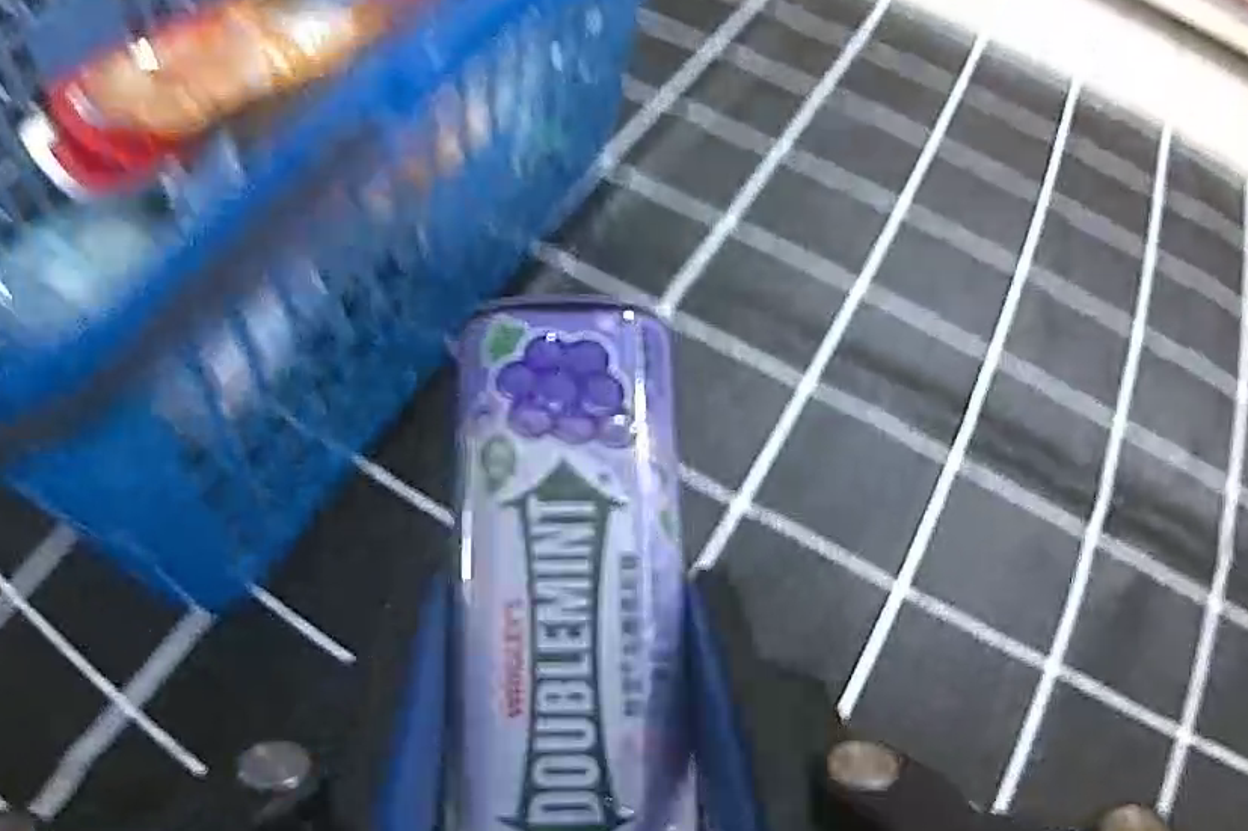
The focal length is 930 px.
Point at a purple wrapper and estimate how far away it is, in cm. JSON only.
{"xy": [565, 768], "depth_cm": 9.9}
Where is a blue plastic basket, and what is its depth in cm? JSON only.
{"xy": [187, 427], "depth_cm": 16.2}
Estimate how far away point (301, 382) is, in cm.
19.3
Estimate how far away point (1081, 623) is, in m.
0.230
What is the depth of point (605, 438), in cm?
11.9
